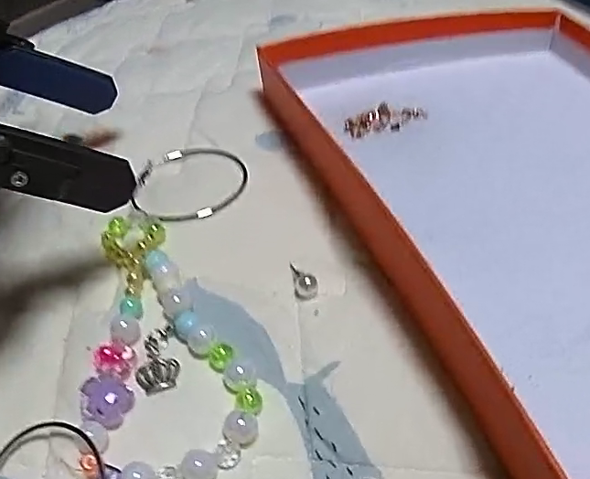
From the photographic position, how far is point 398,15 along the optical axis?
0.364 meters

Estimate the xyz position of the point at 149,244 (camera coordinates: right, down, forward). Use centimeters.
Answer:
(-5.3, 0.1, 20.1)

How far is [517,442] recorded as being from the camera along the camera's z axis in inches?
4.91

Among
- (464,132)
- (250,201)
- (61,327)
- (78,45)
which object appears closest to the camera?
(61,327)

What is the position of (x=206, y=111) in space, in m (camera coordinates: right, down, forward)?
(-0.045, -0.067, 0.279)

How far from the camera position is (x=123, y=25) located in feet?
1.303

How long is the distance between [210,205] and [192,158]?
0.118 ft

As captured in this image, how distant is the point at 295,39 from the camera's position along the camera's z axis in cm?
26.7

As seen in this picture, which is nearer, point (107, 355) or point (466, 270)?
point (107, 355)

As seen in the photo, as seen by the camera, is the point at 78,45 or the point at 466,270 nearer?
the point at 466,270

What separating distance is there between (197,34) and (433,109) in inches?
7.06

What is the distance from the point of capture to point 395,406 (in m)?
0.156

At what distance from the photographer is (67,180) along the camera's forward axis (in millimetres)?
162

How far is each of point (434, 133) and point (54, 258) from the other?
17.1 cm

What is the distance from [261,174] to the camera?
0.773 ft

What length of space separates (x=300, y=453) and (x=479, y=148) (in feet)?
0.528

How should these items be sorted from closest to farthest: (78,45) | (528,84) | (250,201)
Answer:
(250,201)
(528,84)
(78,45)

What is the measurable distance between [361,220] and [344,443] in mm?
79

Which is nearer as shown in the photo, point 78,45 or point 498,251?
point 498,251

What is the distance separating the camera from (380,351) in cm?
17.0

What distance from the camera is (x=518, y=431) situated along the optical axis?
123 mm

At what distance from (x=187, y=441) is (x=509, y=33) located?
284 mm

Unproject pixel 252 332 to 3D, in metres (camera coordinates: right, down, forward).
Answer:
(-0.014, 0.029, 0.178)
